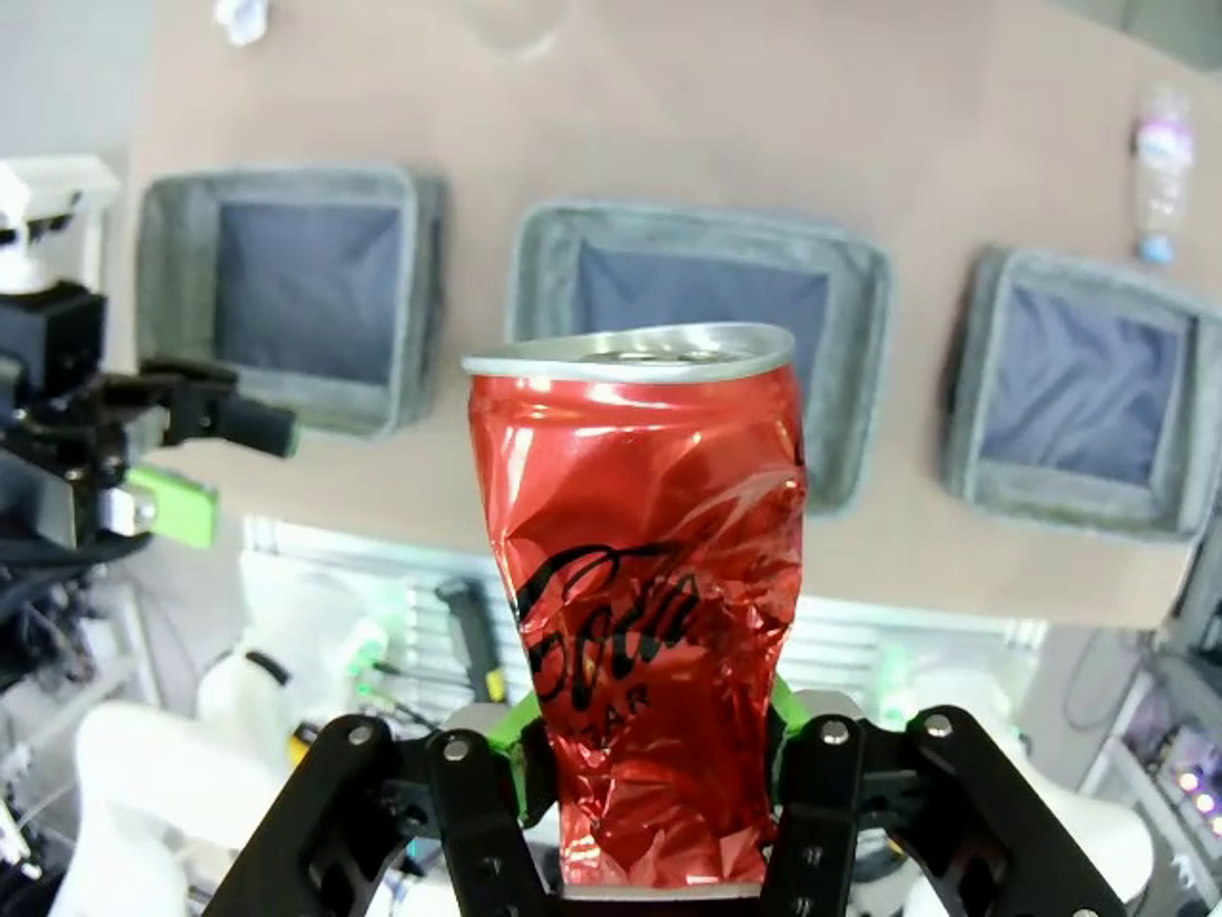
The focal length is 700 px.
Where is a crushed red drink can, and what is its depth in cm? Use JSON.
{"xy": [642, 472], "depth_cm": 9.8}
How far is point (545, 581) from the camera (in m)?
0.105
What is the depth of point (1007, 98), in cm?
47.6
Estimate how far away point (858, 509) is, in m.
0.605
